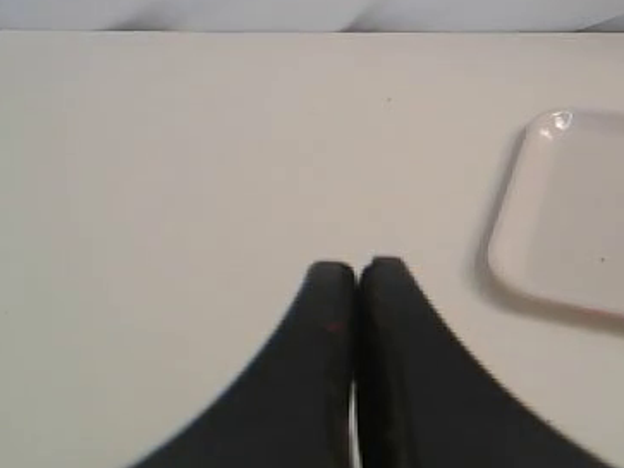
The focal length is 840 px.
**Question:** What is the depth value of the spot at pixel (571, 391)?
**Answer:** Roughly 0.358 m.

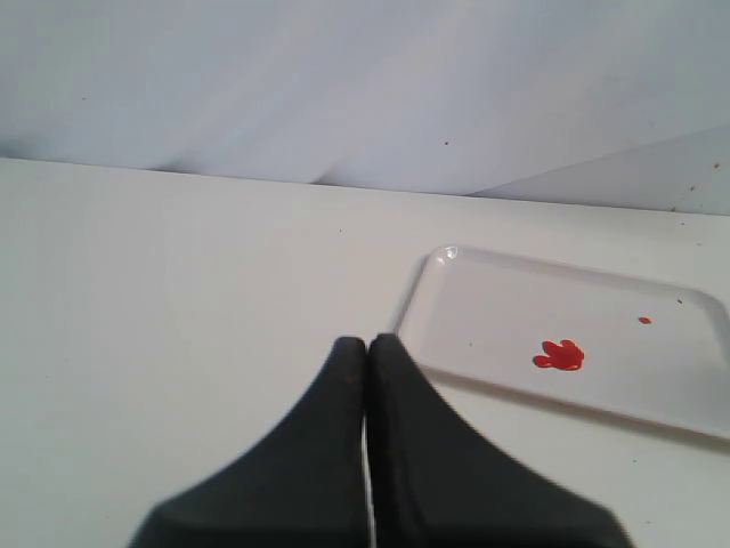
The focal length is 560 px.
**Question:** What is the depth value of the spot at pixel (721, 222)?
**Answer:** Roughly 0.628 m.

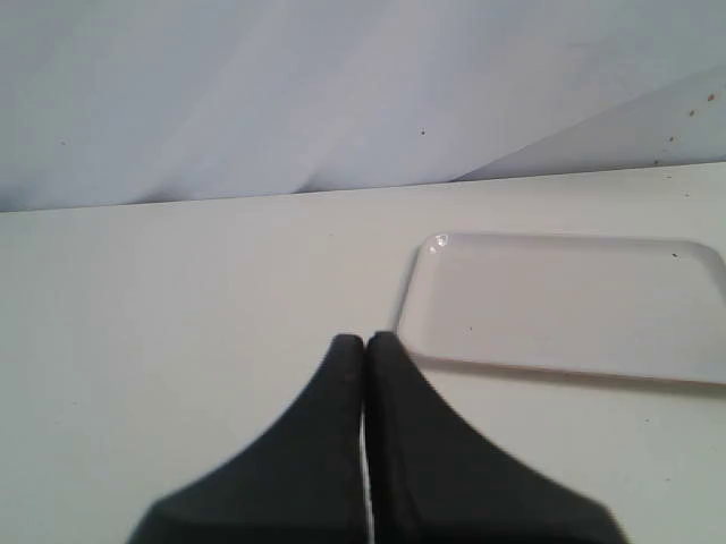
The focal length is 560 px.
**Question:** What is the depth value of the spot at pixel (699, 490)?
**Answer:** Roughly 0.295 m.

